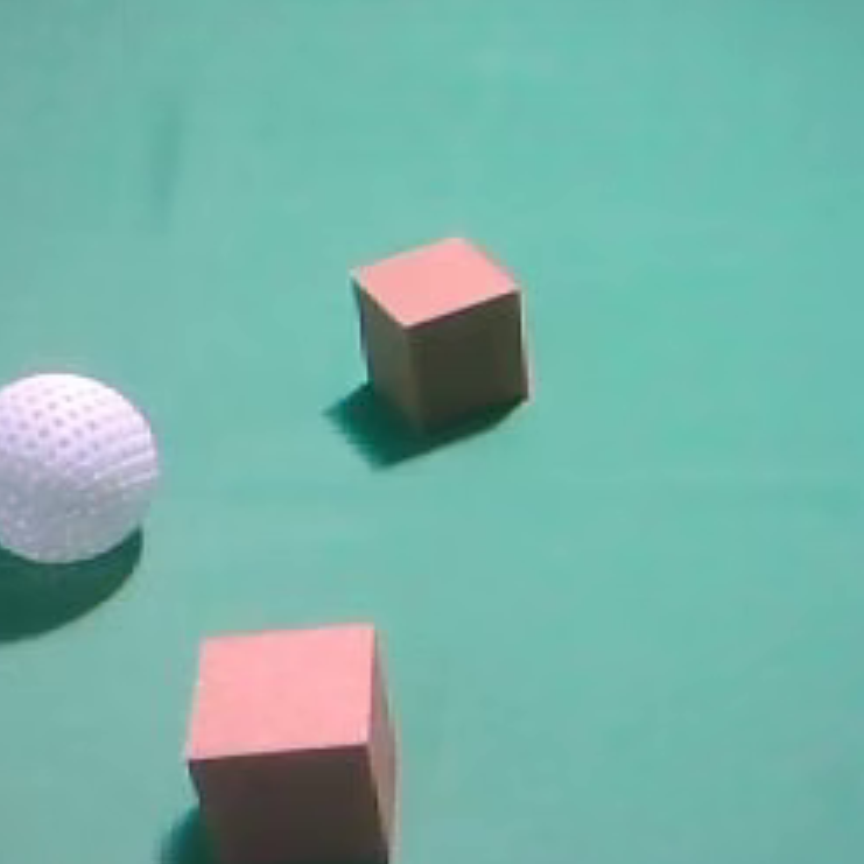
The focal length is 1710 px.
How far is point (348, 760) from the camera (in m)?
0.280
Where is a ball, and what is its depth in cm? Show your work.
Location: (64, 466)
Opposite edges: (61, 376), (61, 564)
Size in the image = 564 - 376 = 188 px
Real size ~ 3.9 cm
Distance = focal length * real size / size in the image = 1710 * 3.9 / 188 = 35.5 cm
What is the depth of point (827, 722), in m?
0.317
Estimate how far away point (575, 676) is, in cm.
33.2
